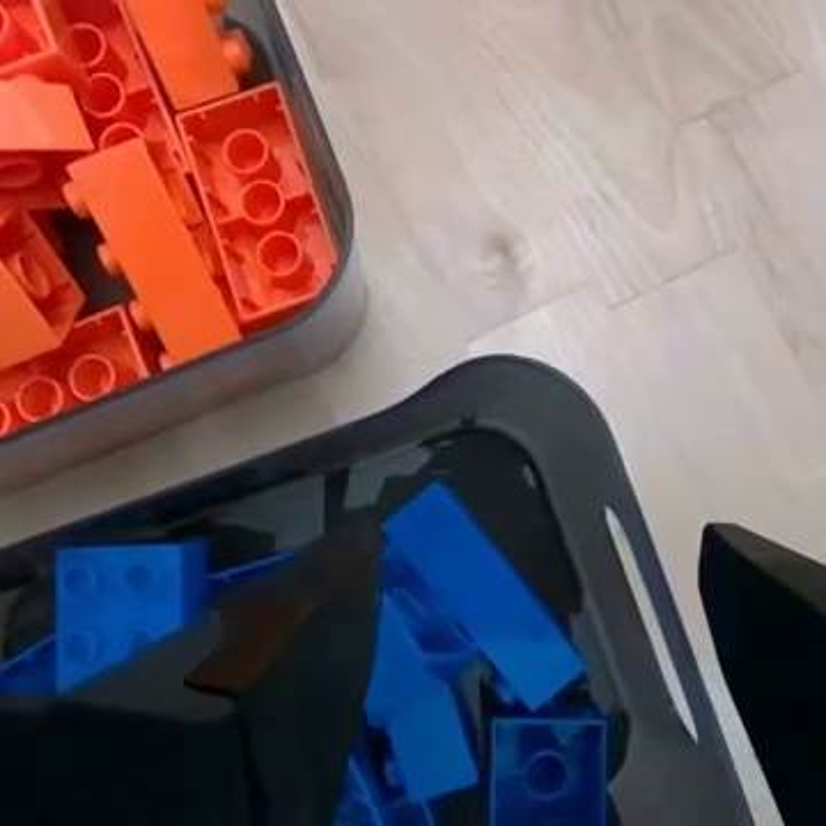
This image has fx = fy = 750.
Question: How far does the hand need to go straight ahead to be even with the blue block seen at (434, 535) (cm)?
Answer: approximately 8.2 centimetres

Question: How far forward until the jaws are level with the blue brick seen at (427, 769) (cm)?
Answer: approximately 5.7 centimetres

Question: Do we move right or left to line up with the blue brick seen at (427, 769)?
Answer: left

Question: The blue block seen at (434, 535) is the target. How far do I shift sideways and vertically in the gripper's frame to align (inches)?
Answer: left 0.9 inches, down 1.8 inches

